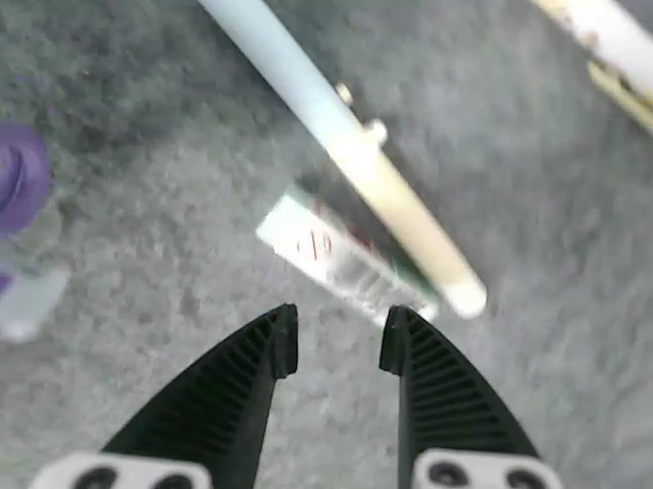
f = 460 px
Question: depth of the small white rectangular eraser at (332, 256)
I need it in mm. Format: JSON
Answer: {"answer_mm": 140}

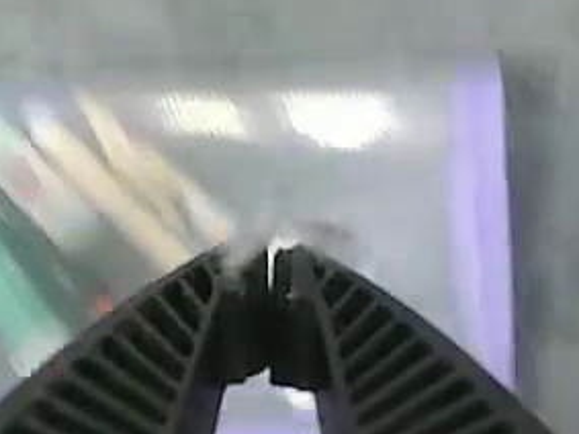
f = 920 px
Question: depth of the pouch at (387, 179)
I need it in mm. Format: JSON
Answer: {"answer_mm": 311}

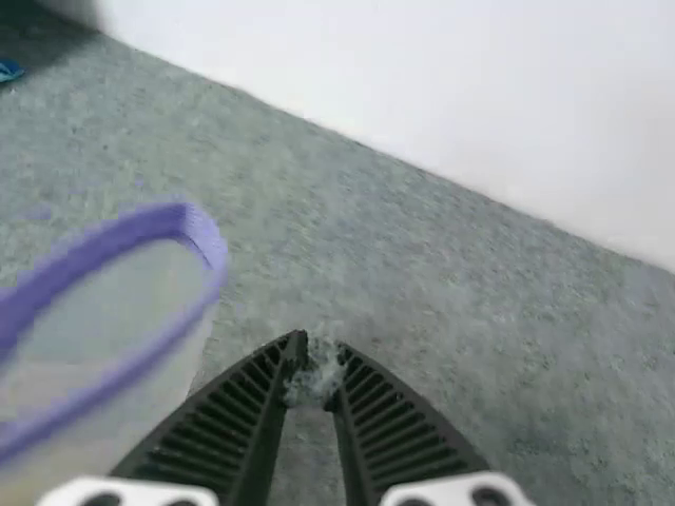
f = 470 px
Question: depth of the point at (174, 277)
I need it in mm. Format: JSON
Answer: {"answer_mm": 363}

